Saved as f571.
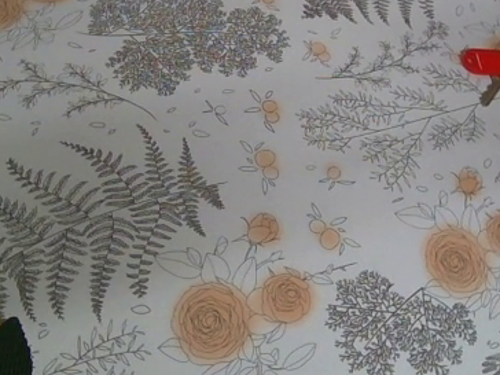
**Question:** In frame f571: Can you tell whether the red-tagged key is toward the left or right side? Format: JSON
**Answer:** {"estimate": "right"}

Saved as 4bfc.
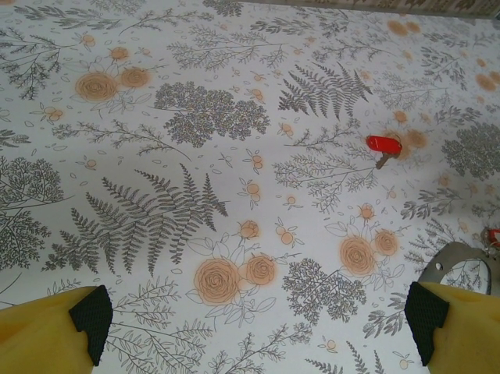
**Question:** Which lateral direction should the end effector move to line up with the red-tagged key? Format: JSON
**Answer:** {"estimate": "right"}

